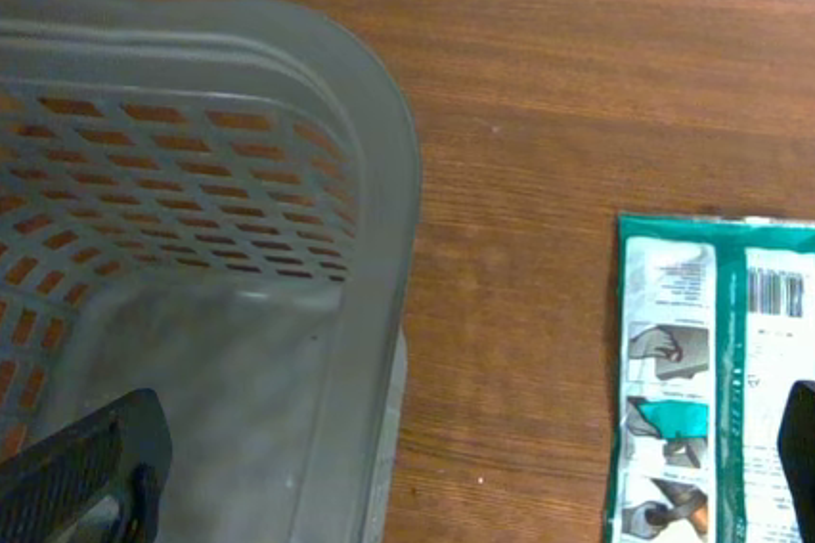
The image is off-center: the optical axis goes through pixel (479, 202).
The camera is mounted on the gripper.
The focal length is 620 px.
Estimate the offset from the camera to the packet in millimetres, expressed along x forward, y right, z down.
[423, 169, 52]

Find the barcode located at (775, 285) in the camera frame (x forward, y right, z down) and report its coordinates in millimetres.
[417, 200, 56]

